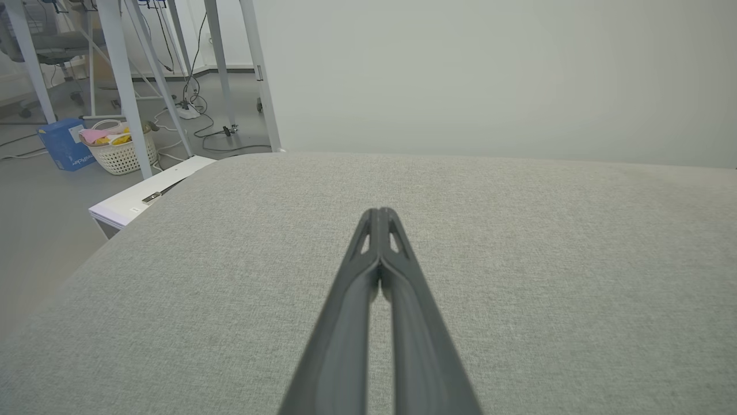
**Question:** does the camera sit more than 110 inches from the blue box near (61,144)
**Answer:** no

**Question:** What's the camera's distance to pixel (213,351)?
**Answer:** 8.2 inches

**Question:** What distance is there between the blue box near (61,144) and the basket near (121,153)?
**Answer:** 13.7 inches

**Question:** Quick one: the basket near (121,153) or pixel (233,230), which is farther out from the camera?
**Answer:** the basket near (121,153)

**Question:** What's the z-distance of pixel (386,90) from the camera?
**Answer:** 25.4 inches

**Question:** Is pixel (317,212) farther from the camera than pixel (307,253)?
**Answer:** yes

